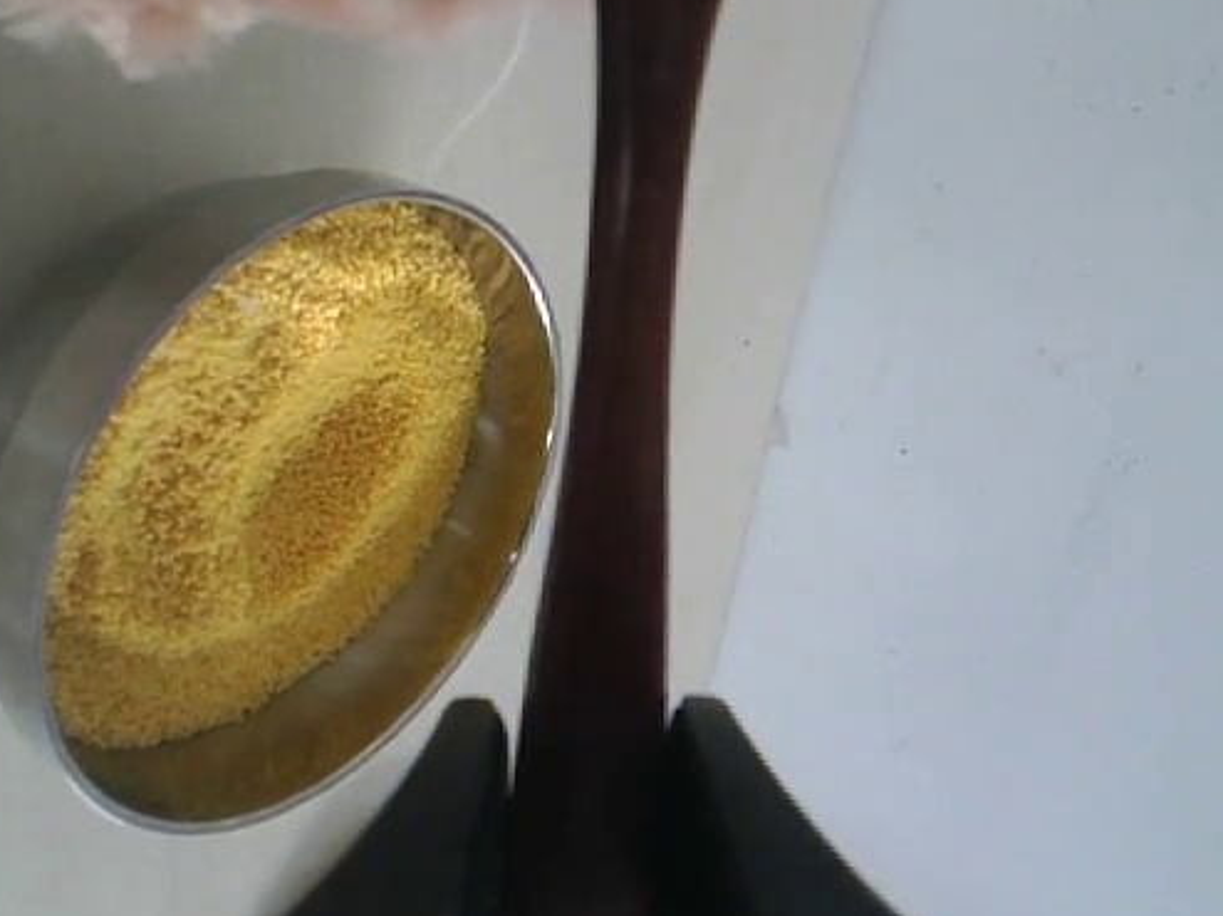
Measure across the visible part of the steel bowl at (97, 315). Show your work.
Real size: about 12.6 cm
Opposite edges: (109, 811), (374, 176)
Size in pixels = sqrt((374 - 109)^2 + (811 - 176)^2) = 688 px
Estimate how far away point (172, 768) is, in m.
0.263
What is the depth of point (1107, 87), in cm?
45.6
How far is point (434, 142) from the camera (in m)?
0.321
